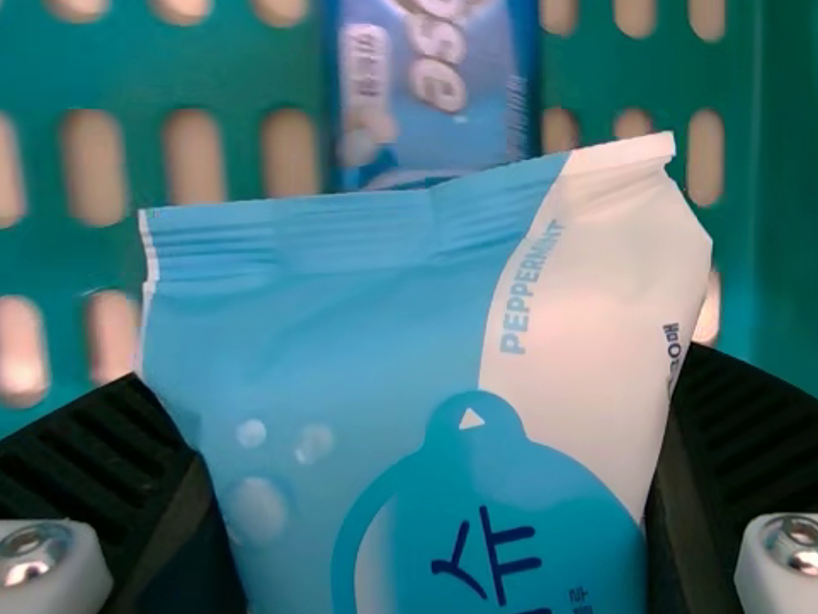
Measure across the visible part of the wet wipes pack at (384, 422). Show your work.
True size ≈ 6.6 cm
Opposite edges: (178, 425), (668, 420)
Size in pixels = √((668 - 178)² + (425 - 420)²) = 490 px
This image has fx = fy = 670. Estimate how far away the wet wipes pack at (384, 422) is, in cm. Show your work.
Distance = focal length × true size / size in pixels = 670 × 6.6 / 490 = 9.0 cm
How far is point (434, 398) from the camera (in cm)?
8.3
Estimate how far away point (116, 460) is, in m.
0.083
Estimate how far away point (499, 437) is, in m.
0.084
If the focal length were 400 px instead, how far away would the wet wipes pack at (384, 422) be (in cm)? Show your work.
Distance = focal length × true size / size in pixels = 400 × 6.6 / 490 = 5.4 cm
